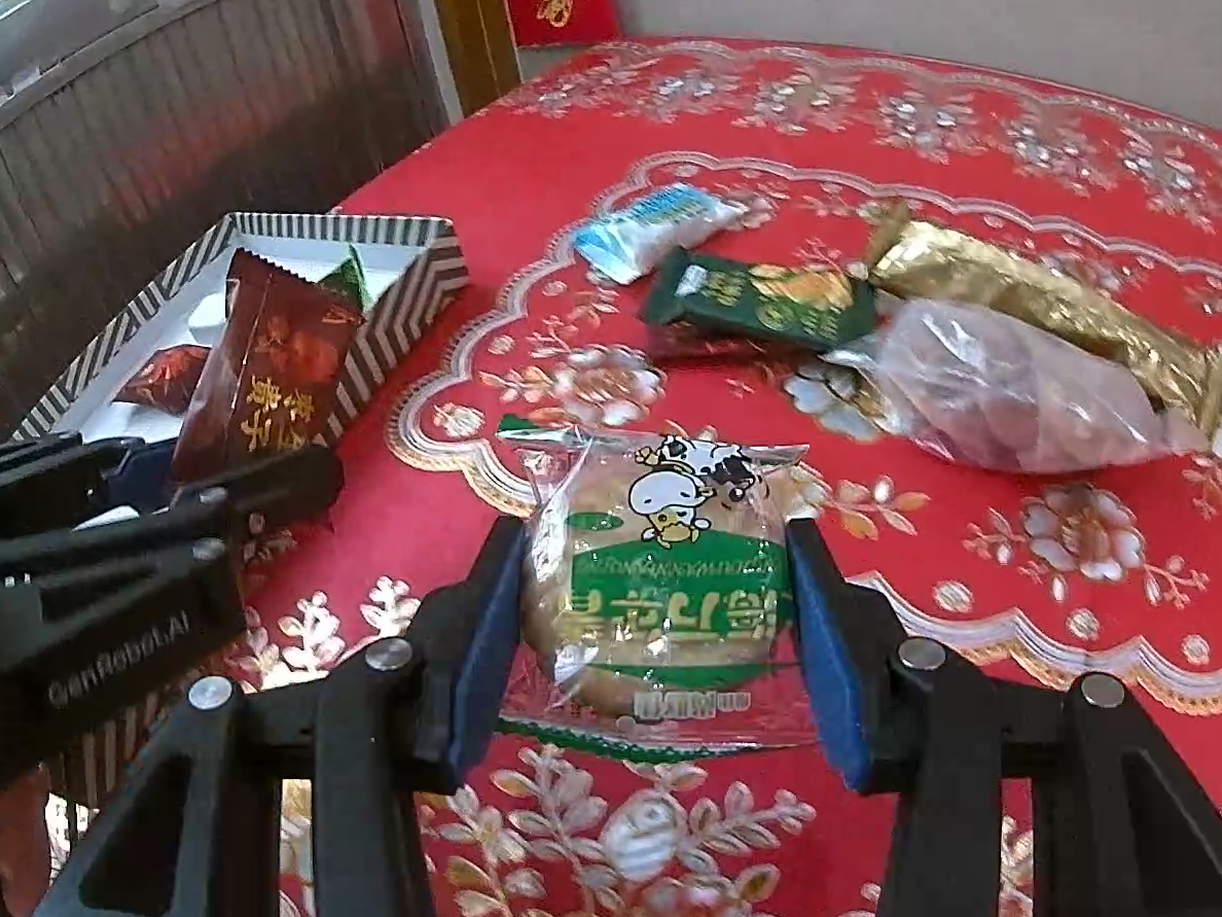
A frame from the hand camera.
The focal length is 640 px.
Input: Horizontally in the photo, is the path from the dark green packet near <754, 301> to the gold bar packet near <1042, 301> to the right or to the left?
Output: right
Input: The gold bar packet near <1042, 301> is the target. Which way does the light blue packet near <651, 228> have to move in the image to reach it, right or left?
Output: right
